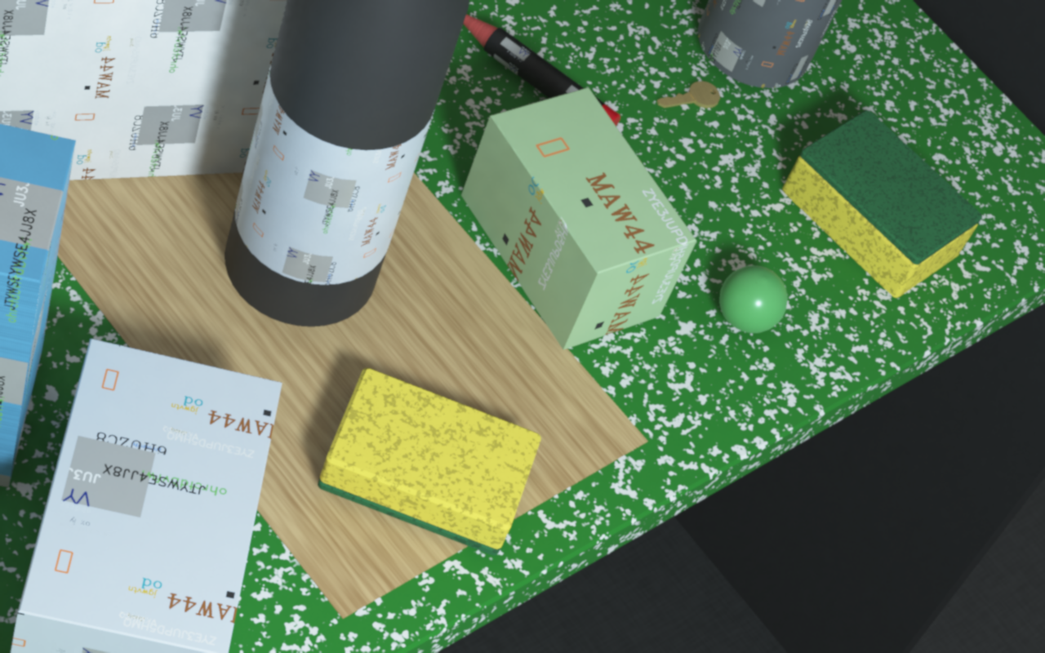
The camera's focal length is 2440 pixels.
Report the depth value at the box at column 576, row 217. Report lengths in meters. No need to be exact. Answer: 1.4m
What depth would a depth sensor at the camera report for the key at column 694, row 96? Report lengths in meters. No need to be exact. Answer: 1.5m
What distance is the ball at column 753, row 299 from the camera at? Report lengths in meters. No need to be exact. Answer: 1.4m
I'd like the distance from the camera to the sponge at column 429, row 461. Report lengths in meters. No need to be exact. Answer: 1.3m
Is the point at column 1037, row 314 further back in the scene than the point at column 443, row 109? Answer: Yes
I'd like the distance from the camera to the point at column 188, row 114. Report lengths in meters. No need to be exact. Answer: 1.4m
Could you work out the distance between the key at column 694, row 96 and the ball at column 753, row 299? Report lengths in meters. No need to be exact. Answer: 0.2m
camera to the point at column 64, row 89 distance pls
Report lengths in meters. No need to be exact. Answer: 1.3m
